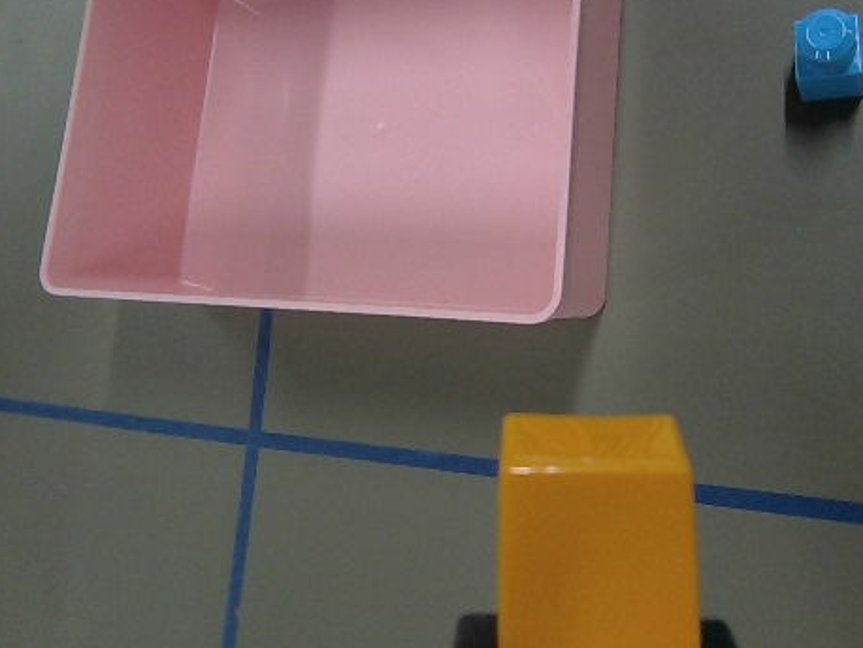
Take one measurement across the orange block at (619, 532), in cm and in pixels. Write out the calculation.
True size ~ 3.1 cm
Edge pixels: (500, 532), (694, 532)
Apparent size = 694 - 500 = 194 px
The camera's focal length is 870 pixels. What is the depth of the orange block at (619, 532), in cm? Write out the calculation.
Distance = focal length * true size / apparent size = 870 * 3.1 / 194 = 13.9 cm
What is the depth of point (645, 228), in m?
0.482
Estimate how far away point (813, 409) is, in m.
0.433
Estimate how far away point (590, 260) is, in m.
0.445
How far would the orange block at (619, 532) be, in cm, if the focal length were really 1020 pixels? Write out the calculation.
Distance = focal length * true size / apparent size = 1020 * 3.1 / 194 = 16.3 cm
